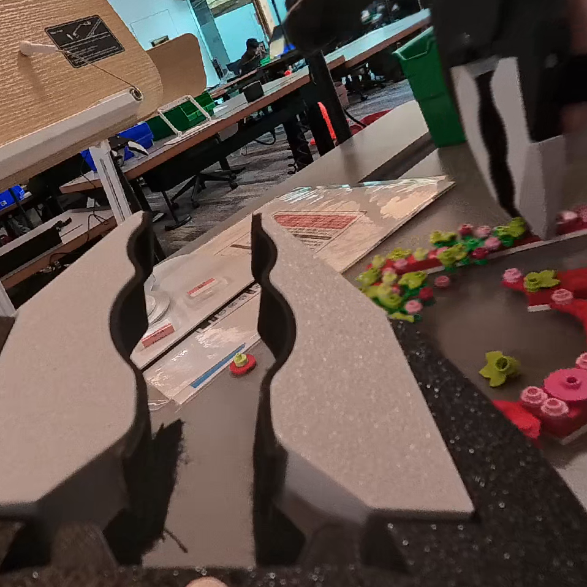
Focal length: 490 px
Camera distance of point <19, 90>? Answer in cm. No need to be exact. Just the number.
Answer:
32
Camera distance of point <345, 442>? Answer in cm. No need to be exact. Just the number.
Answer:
8
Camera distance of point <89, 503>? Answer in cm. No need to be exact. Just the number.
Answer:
7
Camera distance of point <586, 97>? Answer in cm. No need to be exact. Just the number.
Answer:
25
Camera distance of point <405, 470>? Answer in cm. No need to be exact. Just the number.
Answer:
7
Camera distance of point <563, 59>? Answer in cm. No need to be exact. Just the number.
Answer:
23
